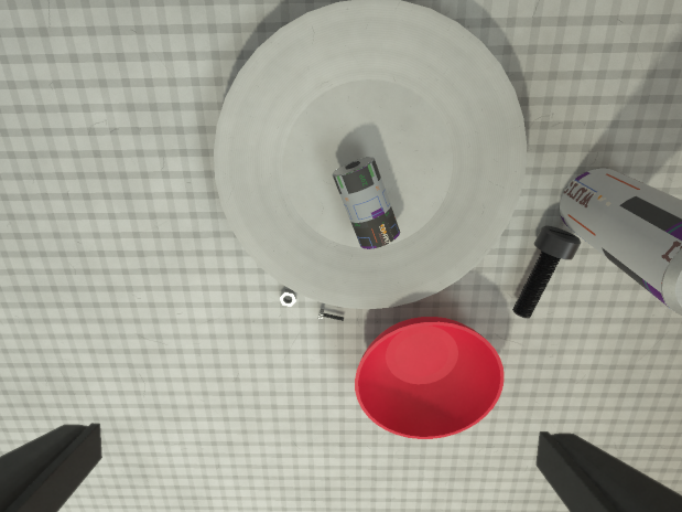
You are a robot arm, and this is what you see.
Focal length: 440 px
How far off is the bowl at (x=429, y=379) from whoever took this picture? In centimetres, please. 42.2
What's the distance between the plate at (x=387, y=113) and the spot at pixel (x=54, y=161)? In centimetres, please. 26.2
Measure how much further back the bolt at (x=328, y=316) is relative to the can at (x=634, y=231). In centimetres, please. 13.1
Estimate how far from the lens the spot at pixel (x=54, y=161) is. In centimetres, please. 34.4
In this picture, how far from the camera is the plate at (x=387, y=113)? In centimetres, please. 32.1
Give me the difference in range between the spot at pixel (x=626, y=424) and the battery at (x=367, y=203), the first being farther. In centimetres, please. 13.1
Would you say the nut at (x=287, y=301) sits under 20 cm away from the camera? No.
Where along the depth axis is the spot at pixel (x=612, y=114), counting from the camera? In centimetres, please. 32.3
